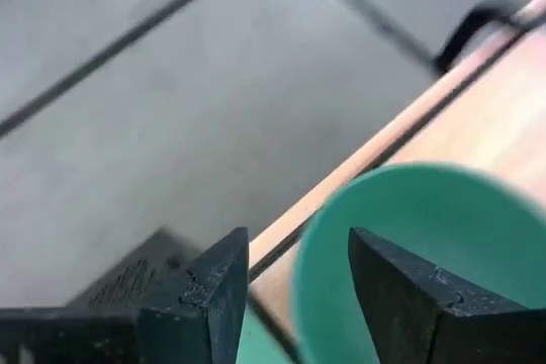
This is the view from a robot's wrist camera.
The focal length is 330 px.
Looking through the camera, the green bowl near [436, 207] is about 21.1 cm away.
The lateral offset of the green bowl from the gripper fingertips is 9.8 cm to the right.
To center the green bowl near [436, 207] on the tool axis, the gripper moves 9.8 cm to the right and 3.0 cm down.
